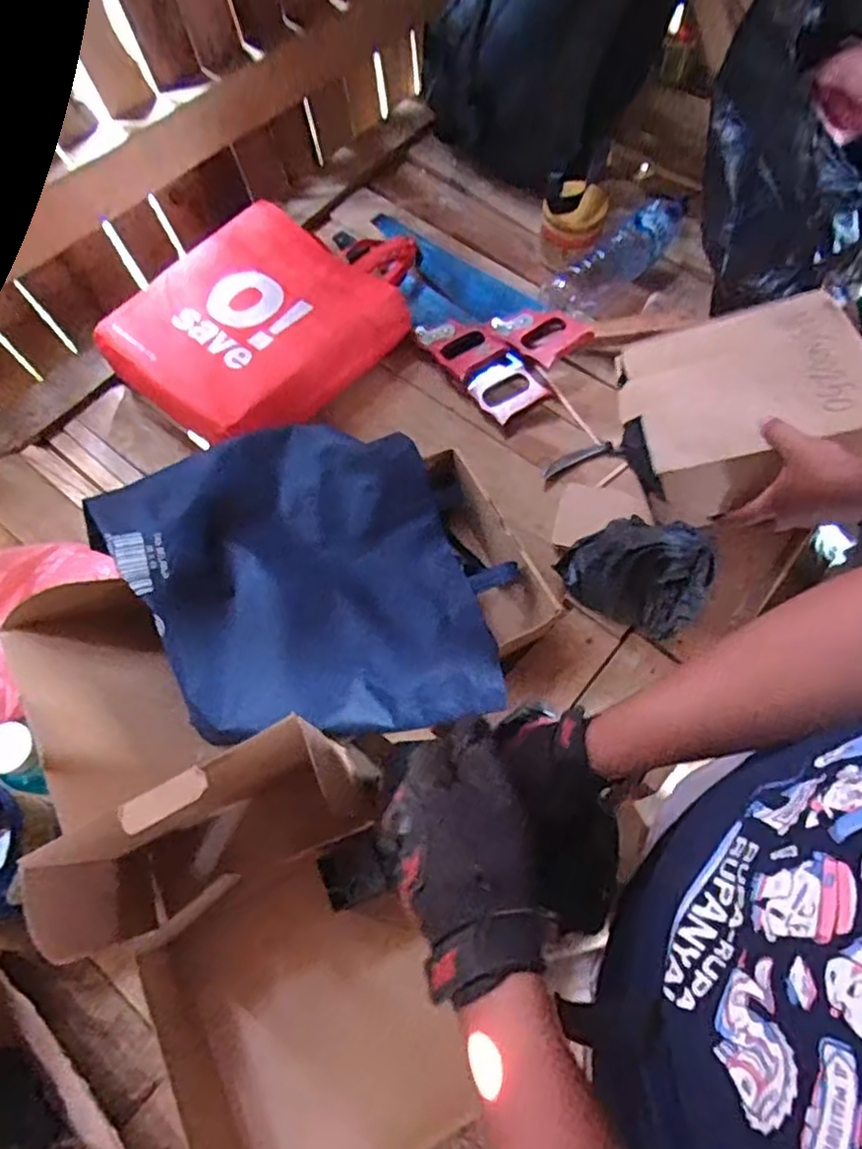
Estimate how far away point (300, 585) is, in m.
0.667
